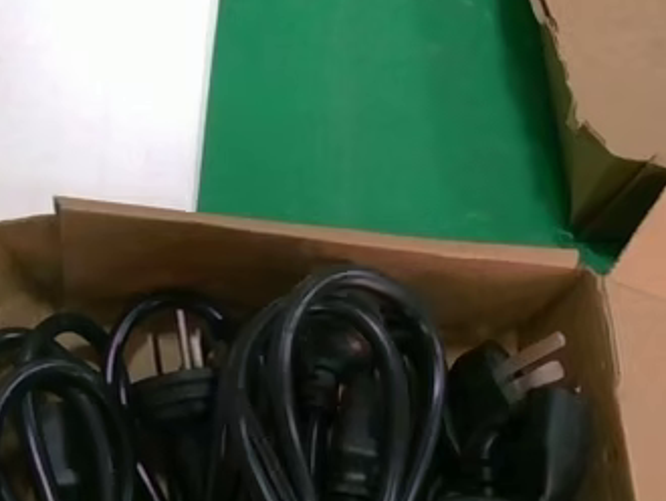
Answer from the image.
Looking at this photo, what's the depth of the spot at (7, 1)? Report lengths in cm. Maybe 34.9 centimeters.
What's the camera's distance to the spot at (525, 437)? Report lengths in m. I'd say 0.246 meters.
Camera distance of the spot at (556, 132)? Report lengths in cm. It's 38.5 centimeters away.
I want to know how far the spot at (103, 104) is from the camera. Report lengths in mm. Close to 333 millimeters.
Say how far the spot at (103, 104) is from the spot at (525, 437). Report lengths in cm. About 21.5 centimeters.
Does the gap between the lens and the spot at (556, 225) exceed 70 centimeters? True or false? False.
